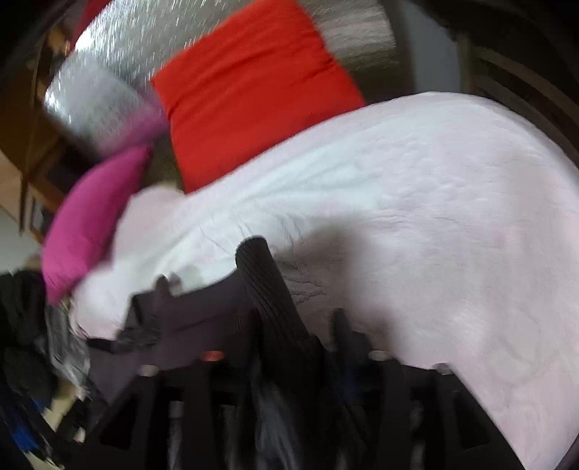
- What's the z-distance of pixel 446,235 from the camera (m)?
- Somewhere near 0.144 meters.
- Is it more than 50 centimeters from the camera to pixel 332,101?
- No.
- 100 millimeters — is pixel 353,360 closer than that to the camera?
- Yes.
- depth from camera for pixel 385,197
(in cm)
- Roughly 18.6 centimeters from the viewpoint.
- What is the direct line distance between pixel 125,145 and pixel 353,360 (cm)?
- They're about 83.6 centimeters apart.
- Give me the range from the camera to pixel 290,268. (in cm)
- The depth is 19.0 centimeters.
